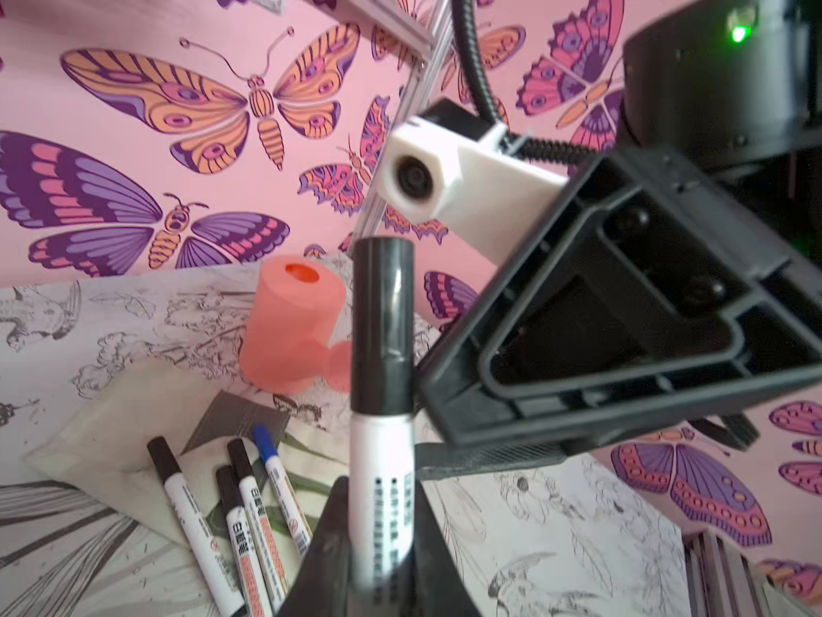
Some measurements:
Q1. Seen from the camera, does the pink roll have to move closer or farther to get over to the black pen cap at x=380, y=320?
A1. closer

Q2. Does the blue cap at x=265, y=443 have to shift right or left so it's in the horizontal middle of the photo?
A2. right

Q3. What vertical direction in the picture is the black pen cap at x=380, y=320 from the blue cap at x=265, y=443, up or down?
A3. up

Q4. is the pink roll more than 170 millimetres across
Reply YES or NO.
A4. NO

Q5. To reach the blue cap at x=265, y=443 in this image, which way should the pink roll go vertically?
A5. down

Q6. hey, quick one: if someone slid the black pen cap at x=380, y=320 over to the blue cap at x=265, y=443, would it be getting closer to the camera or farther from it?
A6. farther

